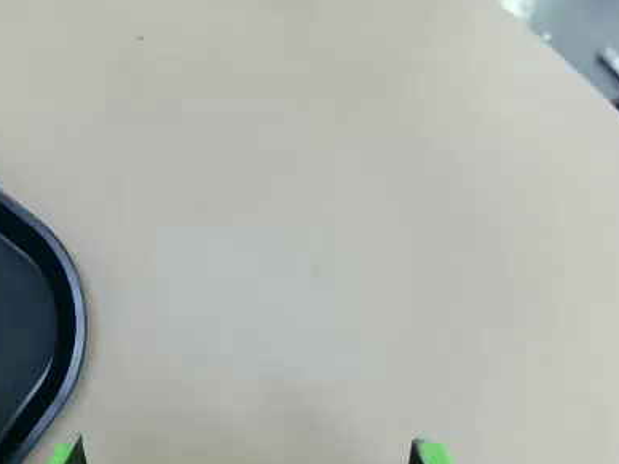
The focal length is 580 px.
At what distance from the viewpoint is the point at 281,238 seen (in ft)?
0.871

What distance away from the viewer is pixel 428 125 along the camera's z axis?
30.2 centimetres

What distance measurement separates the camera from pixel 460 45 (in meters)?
0.324

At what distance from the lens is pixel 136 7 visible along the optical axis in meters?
0.280

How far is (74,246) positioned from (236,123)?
9.7cm

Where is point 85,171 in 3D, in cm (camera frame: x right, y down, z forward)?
(-10.2, -2.9, 25.1)

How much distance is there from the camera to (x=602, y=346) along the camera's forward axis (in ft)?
0.976

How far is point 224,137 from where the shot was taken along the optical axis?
0.891ft

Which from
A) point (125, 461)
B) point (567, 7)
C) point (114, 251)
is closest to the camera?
point (125, 461)

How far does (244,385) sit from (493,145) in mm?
186

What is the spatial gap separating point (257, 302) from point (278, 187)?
0.182ft

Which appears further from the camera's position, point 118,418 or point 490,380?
point 490,380

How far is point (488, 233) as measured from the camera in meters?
0.295

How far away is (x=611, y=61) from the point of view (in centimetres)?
143.9

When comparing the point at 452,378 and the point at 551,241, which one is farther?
the point at 551,241

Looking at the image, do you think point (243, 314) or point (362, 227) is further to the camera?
point (362, 227)

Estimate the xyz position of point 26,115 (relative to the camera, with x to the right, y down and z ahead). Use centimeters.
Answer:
(-13.3, -5.9, 25.0)

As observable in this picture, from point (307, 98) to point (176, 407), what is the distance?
16.3 centimetres

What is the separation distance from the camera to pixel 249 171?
0.886 ft

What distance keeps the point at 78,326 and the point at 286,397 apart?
95 millimetres

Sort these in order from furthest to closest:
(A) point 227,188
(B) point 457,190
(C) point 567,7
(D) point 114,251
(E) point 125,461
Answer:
(C) point 567,7 > (B) point 457,190 > (A) point 227,188 > (D) point 114,251 > (E) point 125,461

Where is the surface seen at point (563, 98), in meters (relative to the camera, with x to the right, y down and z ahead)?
(0.161, -0.086, 0.336)

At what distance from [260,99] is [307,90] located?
0.082ft
